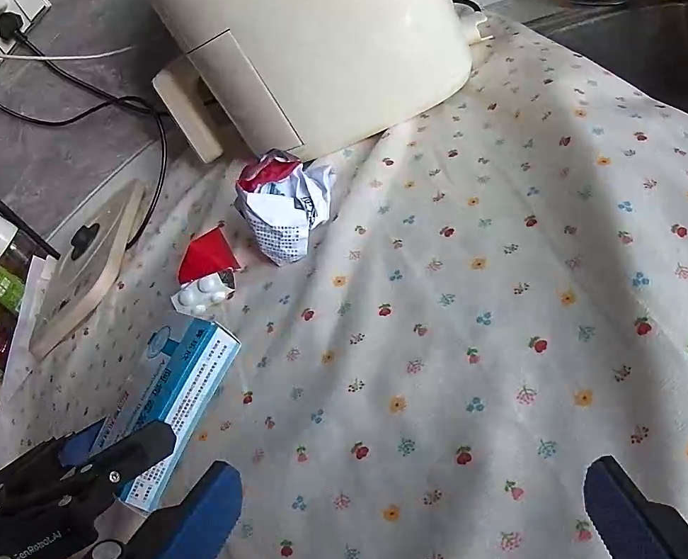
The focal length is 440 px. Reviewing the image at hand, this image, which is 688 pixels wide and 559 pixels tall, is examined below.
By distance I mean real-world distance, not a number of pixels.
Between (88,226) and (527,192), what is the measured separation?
55.5 cm

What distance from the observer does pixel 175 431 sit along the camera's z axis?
198 millimetres

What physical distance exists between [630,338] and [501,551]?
0.095m

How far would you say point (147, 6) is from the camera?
0.410m

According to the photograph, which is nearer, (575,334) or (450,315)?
(575,334)

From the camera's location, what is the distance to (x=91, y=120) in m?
0.483

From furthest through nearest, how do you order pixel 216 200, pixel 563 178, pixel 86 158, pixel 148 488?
1. pixel 86 158
2. pixel 216 200
3. pixel 563 178
4. pixel 148 488

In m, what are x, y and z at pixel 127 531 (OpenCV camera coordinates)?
(-0.138, 0.142, 0.206)

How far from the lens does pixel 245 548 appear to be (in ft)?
0.564

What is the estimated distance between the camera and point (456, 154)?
0.899 ft

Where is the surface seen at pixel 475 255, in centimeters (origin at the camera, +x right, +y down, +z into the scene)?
(6.6, -1.3, 21.4)

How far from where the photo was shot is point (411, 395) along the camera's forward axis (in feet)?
0.596

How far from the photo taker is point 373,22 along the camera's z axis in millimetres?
260

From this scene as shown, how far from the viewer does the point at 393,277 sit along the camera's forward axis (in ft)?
0.757

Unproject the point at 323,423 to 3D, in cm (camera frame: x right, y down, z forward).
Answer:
(-1.0, 6.5, 19.2)

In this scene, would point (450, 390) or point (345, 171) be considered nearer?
point (450, 390)

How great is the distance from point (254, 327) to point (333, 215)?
0.295 feet

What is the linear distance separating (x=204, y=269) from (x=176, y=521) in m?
0.212

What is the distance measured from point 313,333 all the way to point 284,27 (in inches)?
7.89

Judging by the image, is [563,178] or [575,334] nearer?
[575,334]

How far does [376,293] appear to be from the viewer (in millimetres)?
229

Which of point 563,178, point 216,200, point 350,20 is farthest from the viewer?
point 216,200

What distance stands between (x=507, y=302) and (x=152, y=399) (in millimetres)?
183
